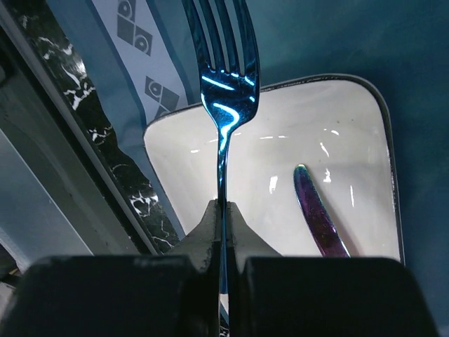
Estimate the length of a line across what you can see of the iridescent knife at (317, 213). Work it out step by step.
Actual size ≈ 1.5 cm
Edges: (305, 219), (325, 210)
Size in the image = sqrt((325 - 305)^2 + (219 - 210)^2) = 22 px
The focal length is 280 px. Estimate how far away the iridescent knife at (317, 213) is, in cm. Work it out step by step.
Depth = focal length * actual size / size in the image = 280 * 1.5 / 22 = 19.1 cm
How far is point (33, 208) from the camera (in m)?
0.45
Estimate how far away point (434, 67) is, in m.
0.12
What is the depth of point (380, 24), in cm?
12.4
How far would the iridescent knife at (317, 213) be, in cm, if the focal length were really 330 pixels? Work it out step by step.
Depth = focal length * actual size / size in the image = 330 * 1.5 / 22 = 22.5 cm
